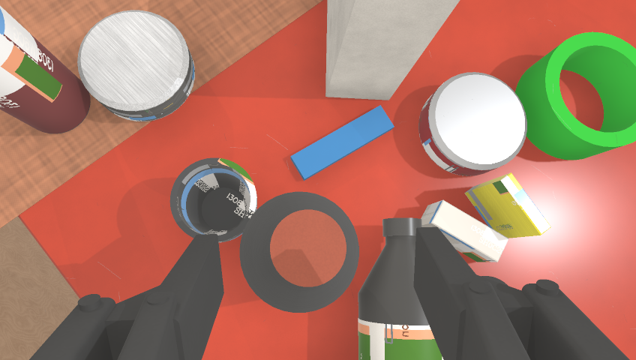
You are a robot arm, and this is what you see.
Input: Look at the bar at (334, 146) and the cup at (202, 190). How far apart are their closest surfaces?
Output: 0.044 meters
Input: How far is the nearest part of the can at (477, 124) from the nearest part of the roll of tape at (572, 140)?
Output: 0.011 meters
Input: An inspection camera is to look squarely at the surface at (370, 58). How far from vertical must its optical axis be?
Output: 90°
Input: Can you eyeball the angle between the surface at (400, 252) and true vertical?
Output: 53°
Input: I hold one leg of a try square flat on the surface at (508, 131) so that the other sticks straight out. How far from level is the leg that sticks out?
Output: 90°
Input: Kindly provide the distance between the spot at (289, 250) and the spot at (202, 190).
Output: 0.199 meters
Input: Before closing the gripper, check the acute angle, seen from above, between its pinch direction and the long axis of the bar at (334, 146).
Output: 30°
